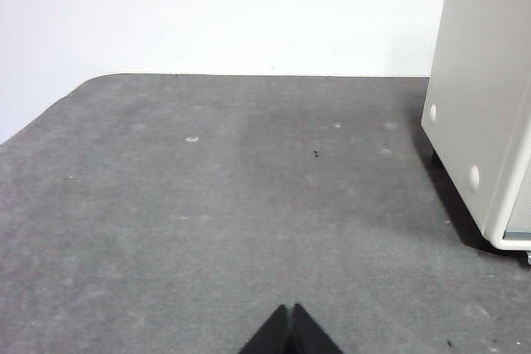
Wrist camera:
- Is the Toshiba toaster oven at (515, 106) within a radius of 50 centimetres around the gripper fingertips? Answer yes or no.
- yes
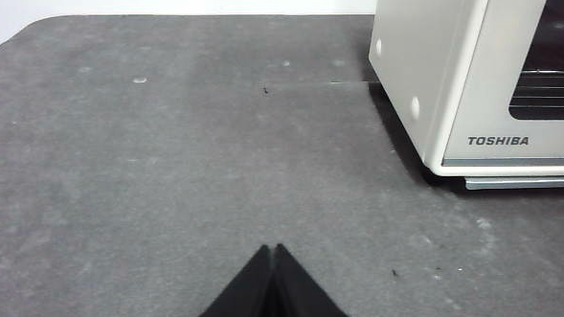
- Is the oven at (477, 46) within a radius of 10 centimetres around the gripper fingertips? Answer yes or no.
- no
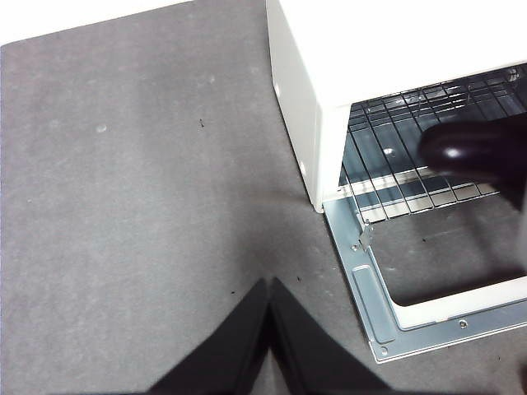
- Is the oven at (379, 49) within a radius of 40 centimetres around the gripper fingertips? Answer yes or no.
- yes
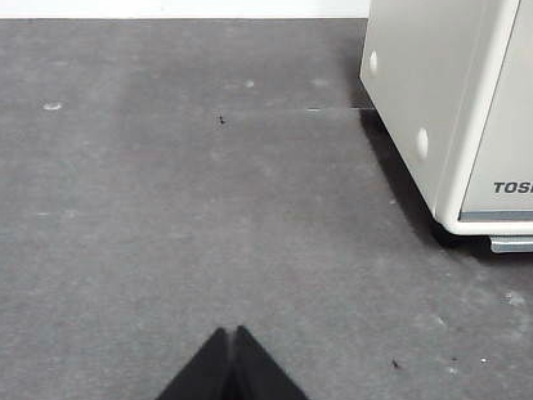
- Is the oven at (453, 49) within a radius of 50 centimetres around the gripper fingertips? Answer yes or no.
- yes
